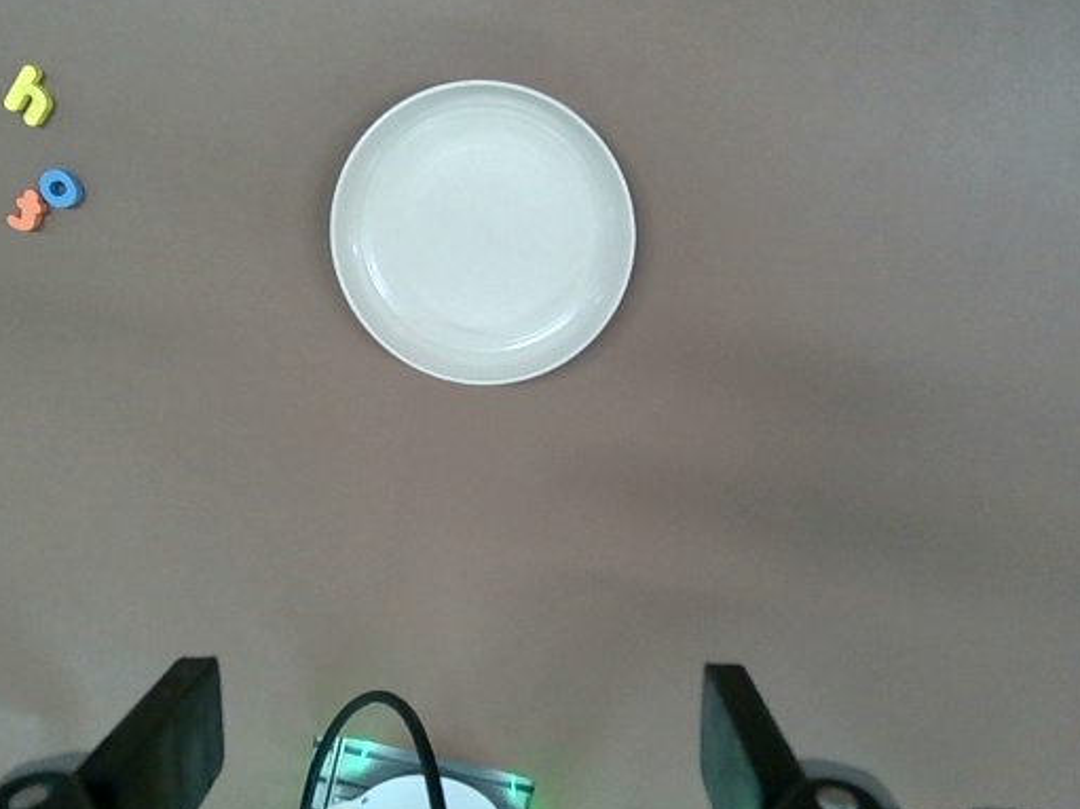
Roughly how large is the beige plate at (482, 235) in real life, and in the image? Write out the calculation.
Physical size ~ 19.9 cm
Opposite edges: (330, 233), (635, 233)
Size in pixels = 635 - 330 = 305 px
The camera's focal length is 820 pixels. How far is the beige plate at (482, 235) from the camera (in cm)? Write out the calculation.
Distance = focal length * physical size / size in pixels = 820 * 19.9 / 305 = 53.5 cm
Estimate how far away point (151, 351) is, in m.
0.591
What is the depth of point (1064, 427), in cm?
59.1
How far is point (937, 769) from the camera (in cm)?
69.3
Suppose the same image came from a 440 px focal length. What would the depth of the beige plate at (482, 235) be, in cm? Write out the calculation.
Distance = focal length * physical size / size in pixels = 440 * 19.9 / 305 = 28.7 cm
